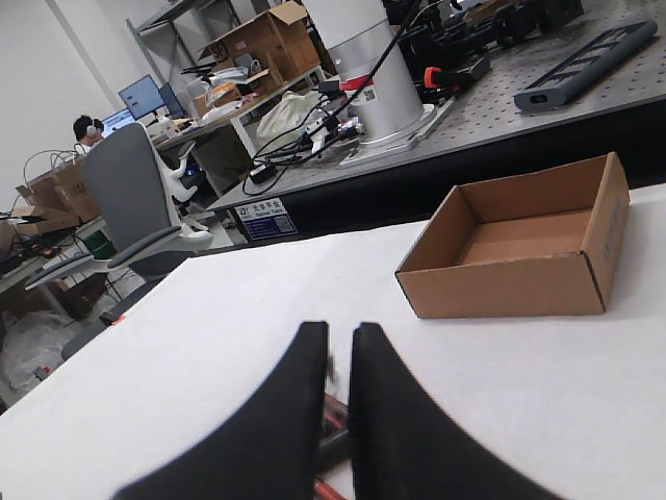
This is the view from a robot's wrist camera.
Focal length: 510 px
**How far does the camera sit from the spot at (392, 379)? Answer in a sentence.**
Seen from the camera, the spot at (392, 379) lies at a depth of 9.6 cm.

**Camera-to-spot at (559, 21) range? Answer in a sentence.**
From where the picture was taken, the spot at (559, 21) is about 90.7 cm away.

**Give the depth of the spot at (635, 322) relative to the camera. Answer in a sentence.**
The camera is separated from the spot at (635, 322) by 33.0 cm.

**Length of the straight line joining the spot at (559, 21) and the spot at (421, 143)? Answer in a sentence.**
Going straight from the spot at (559, 21) to the spot at (421, 143) covers 43.2 cm.

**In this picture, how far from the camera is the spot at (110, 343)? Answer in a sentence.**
The distance from the camera to the spot at (110, 343) is 73.9 cm.

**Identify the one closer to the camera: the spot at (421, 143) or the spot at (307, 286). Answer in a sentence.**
In the depth comparison of the spot at (421, 143) and the spot at (307, 286), the closer one is the spot at (307, 286).

